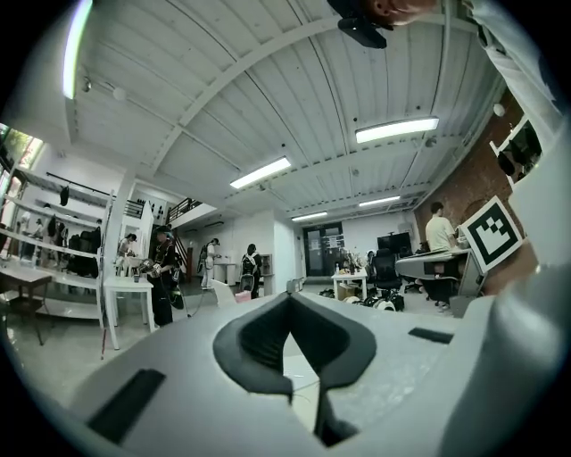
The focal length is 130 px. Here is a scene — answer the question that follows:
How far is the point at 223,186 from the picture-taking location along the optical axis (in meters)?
3.172

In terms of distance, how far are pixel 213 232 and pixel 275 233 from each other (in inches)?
121.40

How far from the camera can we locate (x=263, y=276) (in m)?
3.765

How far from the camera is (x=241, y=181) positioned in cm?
226.7

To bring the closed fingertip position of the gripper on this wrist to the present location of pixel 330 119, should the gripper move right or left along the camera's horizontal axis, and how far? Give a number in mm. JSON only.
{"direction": "right", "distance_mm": 617}

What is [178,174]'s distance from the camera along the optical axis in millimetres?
2451

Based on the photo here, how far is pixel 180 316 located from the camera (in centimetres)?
187.6

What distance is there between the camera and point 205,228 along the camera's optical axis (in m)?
5.845

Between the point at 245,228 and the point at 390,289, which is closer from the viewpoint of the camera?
the point at 390,289

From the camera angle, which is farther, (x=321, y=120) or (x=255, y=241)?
(x=255, y=241)

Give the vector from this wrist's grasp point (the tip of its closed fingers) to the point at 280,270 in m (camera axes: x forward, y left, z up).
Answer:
(4.169, 0.242, -1.328)

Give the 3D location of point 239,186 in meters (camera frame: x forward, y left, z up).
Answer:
(2.415, 0.912, 0.771)

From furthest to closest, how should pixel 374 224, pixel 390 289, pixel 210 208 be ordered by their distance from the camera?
pixel 374 224 → pixel 210 208 → pixel 390 289

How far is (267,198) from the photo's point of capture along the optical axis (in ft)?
13.177

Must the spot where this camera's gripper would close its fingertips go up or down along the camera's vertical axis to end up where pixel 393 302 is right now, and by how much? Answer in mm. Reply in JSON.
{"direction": "down", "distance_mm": 1098}

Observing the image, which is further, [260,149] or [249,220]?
[249,220]

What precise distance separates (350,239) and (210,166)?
5.286m

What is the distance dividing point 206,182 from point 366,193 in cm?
459.2

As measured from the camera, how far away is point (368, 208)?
185.07 inches

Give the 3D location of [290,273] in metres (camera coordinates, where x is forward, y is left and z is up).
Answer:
(4.784, -0.095, -1.680)

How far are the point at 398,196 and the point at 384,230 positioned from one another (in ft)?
5.706

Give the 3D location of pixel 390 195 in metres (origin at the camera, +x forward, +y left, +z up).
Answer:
(3.609, -3.233, 1.005)

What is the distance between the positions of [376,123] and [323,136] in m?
0.881

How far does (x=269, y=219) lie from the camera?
4.500 meters

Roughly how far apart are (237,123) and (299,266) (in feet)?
17.037

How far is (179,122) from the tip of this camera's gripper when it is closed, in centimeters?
227.7

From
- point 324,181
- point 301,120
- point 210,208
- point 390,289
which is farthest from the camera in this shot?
point 210,208
